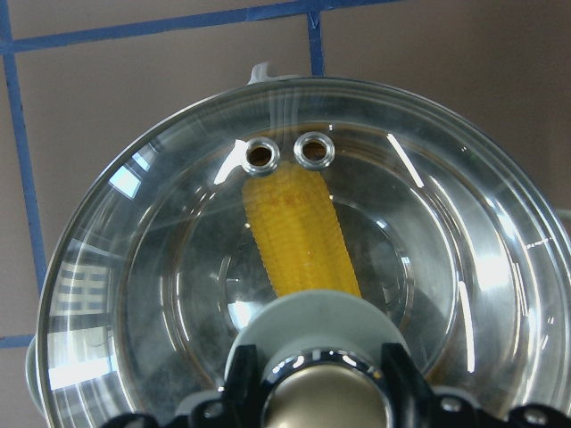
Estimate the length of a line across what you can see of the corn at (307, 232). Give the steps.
Real size ≈ 4.8 cm
Edges: (258, 248), (338, 223)
Size in the image = √((338 − 258)² + (248 − 223)²) = 84 px
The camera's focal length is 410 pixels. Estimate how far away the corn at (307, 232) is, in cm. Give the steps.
Distance = focal length × real size ÷ size in the image = 410 × 4.8 ÷ 84 = 23.4 cm
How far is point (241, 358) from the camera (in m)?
0.14
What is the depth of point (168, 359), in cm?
24.2
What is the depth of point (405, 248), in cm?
27.3
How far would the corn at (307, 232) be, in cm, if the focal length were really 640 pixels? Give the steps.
Distance = focal length × real size ÷ size in the image = 640 × 4.8 ÷ 84 = 36.6 cm
